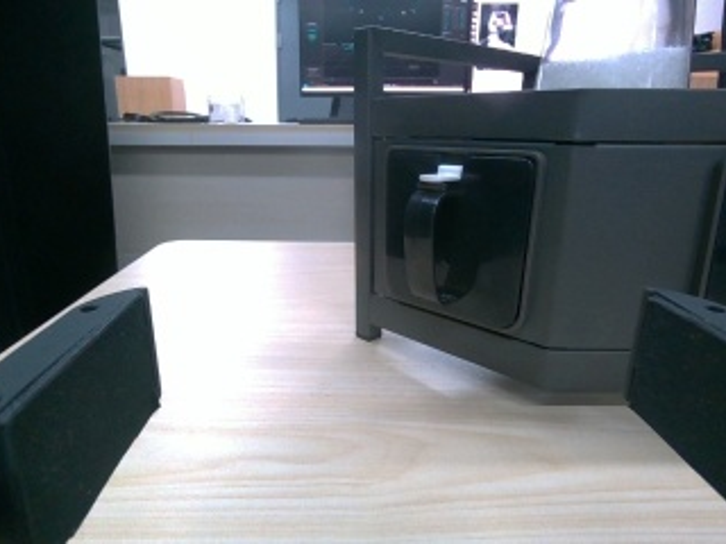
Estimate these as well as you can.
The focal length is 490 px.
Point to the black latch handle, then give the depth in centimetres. <436, 248>, 18.3 cm
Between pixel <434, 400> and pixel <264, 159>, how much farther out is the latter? 139.1 cm
